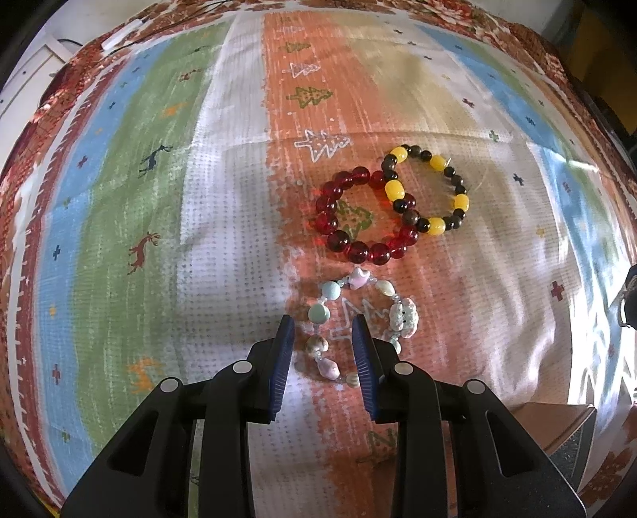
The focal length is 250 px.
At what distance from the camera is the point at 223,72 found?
0.203m

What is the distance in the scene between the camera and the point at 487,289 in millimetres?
146

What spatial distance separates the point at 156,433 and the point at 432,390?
8.4 cm

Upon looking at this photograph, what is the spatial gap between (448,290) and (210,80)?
31.2cm

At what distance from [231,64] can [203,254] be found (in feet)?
0.822

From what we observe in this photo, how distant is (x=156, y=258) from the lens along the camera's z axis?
0.441 feet

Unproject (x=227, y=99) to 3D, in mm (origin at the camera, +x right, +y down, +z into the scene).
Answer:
(-94, -161, 187)

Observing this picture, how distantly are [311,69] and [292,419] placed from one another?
313mm

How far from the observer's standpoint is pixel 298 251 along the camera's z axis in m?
0.145

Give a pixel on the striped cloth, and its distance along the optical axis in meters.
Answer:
(223, 223), 0.146 meters

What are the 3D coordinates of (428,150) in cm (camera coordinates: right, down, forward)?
(8.9, -9.6, 17.8)

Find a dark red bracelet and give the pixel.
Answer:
(364,217)

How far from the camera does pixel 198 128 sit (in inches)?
6.76

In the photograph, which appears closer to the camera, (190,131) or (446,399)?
(446,399)

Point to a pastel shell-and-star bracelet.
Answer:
[358, 319]

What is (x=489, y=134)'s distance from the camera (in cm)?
19.3

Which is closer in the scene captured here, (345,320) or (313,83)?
(345,320)

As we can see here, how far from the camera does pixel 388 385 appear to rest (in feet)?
0.240

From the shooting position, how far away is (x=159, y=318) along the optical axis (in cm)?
12.3

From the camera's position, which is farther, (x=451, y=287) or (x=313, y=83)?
(x=313, y=83)

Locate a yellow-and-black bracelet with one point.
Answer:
(428, 189)
